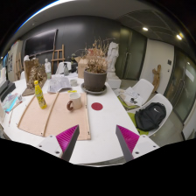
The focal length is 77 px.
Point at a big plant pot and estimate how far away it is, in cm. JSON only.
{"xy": [94, 81], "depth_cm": 66.9}
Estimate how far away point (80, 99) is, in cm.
52.1
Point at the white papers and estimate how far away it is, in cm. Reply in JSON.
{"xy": [59, 84], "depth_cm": 81.9}
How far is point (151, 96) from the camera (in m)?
2.543
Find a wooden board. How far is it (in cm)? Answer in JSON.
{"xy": [48, 118], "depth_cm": 42.1}
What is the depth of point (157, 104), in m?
0.779
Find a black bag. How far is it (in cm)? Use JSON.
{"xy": [149, 115], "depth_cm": 76.3}
